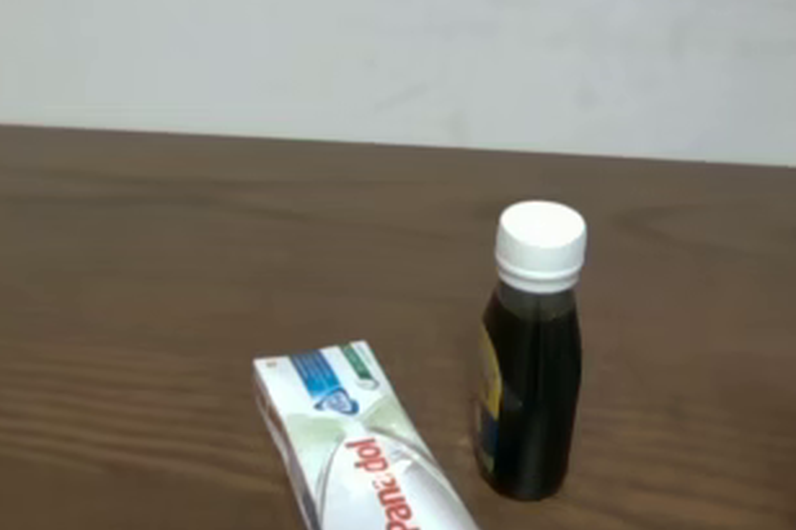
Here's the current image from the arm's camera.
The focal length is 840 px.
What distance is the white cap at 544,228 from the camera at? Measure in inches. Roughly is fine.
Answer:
11 inches
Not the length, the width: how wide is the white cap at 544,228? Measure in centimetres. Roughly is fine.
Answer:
3 centimetres
